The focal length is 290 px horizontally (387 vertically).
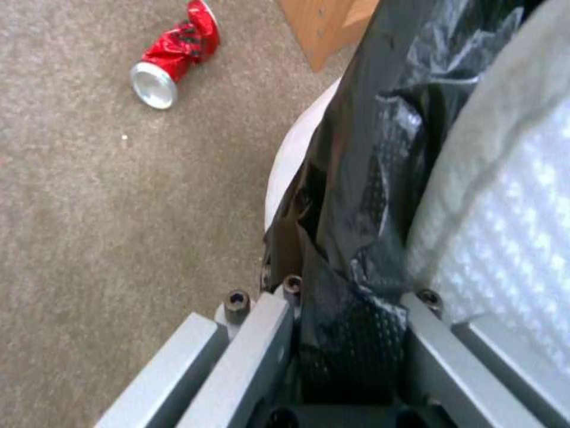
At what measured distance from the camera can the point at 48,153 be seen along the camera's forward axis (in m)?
0.322

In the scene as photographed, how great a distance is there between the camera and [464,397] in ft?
0.216

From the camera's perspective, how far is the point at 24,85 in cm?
32.9

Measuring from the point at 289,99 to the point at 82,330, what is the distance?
0.338m

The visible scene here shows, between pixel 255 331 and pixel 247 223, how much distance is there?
0.297 m

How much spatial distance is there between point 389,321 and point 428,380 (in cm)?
1.5

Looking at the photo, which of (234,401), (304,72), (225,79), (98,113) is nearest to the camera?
(234,401)

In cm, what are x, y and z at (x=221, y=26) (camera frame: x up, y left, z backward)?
(20.7, 9.1, -42.4)

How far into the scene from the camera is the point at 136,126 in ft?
1.172

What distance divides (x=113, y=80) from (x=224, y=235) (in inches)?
7.90

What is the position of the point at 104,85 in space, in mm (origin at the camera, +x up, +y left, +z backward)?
(119, 222, -356)

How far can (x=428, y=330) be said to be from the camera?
81 mm

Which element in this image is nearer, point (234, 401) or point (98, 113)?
point (234, 401)

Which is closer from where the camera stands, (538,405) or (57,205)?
(538,405)

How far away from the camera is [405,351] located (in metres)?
0.085

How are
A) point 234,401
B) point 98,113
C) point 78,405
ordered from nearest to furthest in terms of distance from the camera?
point 234,401, point 78,405, point 98,113

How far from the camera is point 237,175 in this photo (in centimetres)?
38.5

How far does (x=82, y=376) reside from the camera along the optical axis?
0.291m

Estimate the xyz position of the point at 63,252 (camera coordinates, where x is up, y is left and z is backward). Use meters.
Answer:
(-0.031, 0.235, -0.307)

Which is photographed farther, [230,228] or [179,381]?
[230,228]

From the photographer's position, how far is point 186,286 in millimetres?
338

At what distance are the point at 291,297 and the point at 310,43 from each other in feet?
1.329

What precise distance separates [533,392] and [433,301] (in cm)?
3.2
